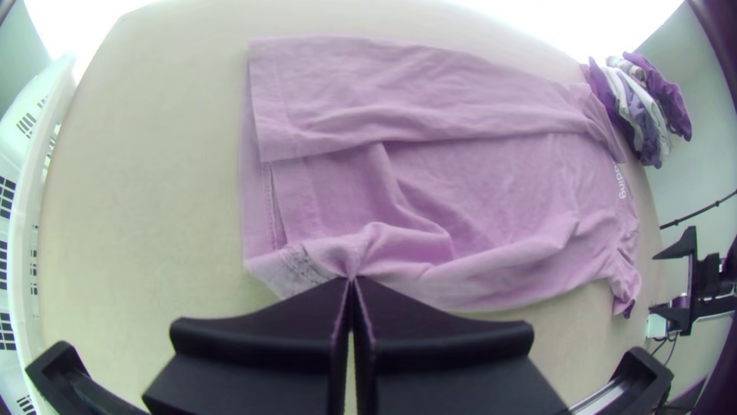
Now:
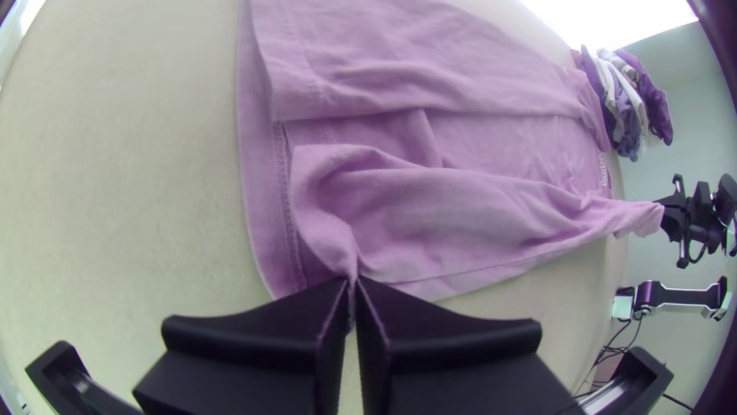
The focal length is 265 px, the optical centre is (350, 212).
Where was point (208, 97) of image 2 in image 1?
[220, 146]
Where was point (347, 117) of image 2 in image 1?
[317, 156]
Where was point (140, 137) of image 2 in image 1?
[174, 173]
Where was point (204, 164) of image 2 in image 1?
[215, 192]
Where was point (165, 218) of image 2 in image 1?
[187, 226]
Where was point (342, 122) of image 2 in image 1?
[313, 160]
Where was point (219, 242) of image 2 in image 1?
[221, 244]
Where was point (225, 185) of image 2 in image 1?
[228, 206]
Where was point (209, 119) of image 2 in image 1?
[220, 162]
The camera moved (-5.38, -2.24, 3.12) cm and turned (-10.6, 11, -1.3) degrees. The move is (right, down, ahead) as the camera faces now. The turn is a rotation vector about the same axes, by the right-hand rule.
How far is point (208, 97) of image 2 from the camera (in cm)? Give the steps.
Match in image 1: (220, 146)
Lens distortion: too large to triangulate
Depth ≈ 11.0 cm
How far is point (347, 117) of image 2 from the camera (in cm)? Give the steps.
Match in image 1: (317, 156)
Lens distortion: small
Corrected for the turn = (317, 156) rotated by (10.6, -11, 1.3) degrees = (262, 97)
Parallax in x = 262 − 347 = -85 px
Pixels from centre = 262 − 350 = -88 px
Depth = (focal length × move right − pixels from centre × move ahead) ÷ parallax = (265 × (-5.38) − (-88) × 3.12) ÷ (-85) = (-1425.7 − (-274.56)) ÷ (-85) = -1151.14 ÷ (-85) = 13.5 cm
